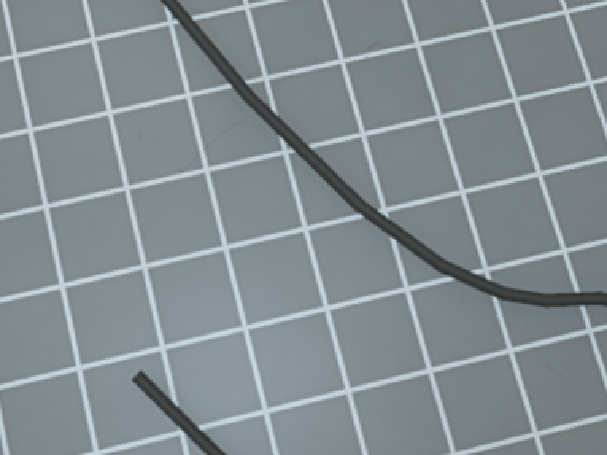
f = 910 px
**Question:** From this vantage point, how far off is the surface at x=270, y=13?
**Answer:** Maybe 22.8 cm.

**Question:** What's the camera depth reading for the surface at x=518, y=244?
**Answer:** Roughly 22.0 cm.

**Question:** How far from the camera would you say the surface at x=274, y=266 is?
**Answer:** Estimated at 21.4 cm.

**Question:** i need the depth for the surface at x=16, y=70
**Answer:** Roughly 21.9 cm from the viewpoint.

**Question:** how far away is the surface at x=604, y=285 from the camera in this shot
**Answer:** Looks like 22.0 cm.

